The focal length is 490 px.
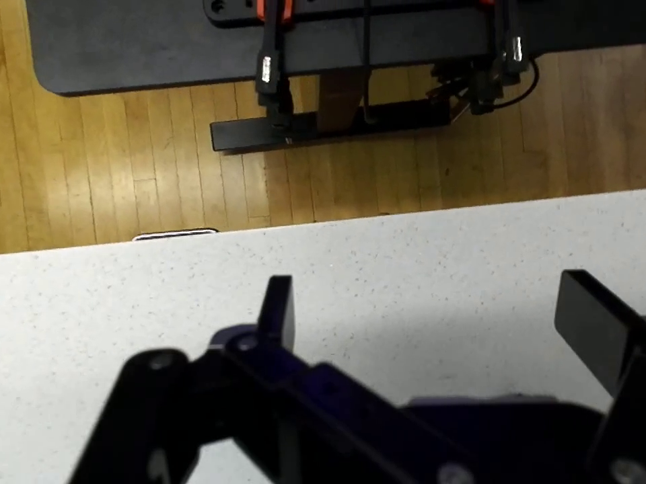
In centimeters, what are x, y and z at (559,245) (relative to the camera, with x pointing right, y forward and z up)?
(22.7, 46.6, -0.3)

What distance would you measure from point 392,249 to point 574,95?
110.9cm

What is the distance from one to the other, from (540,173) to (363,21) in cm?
105.0

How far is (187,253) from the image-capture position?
1.518 feet

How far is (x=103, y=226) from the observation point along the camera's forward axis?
1315mm

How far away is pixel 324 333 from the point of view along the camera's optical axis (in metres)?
0.469

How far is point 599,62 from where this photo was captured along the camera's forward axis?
1.298 m

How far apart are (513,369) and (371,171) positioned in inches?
35.17

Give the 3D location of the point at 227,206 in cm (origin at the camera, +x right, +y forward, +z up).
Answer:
(-25.3, 131.3, 9.6)

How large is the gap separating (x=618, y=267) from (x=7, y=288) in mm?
578

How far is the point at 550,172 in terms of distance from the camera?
4.298 ft

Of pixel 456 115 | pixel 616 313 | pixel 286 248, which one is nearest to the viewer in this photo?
pixel 616 313

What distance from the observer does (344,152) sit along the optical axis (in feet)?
4.282

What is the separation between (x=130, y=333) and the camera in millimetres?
466

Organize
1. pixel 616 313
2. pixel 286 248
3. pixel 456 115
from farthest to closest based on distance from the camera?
pixel 456 115 > pixel 286 248 > pixel 616 313

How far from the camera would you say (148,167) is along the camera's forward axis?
130.6 centimetres

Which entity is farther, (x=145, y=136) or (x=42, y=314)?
(x=145, y=136)

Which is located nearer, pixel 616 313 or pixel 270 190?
pixel 616 313

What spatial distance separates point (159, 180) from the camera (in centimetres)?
130.8

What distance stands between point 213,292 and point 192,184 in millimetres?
901

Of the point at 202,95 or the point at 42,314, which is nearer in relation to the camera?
the point at 42,314

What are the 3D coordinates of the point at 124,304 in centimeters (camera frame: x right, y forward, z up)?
(-18.5, 46.5, -5.8)

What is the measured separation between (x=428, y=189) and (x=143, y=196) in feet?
2.492
